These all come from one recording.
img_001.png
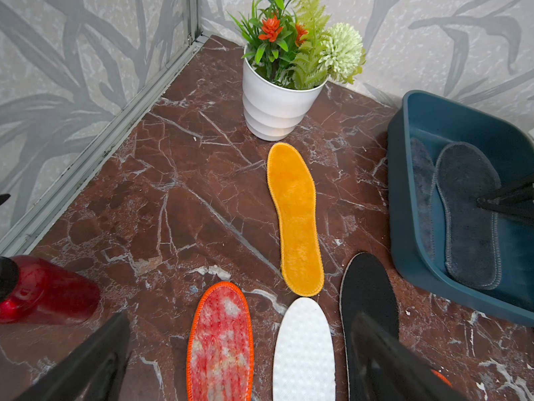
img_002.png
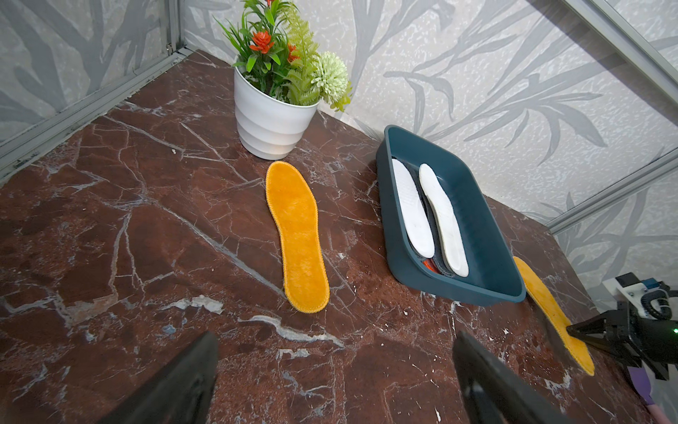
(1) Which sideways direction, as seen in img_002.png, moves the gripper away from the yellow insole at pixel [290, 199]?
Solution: right
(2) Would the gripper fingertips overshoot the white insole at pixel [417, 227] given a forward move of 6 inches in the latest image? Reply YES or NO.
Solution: NO
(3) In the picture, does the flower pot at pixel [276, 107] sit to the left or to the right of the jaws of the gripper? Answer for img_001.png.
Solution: right
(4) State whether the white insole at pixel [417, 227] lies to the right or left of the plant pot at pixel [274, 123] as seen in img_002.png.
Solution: right
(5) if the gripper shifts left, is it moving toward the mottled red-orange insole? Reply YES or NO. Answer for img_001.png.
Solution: YES
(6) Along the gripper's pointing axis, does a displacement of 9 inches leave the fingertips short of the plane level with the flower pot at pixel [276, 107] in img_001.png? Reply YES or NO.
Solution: YES
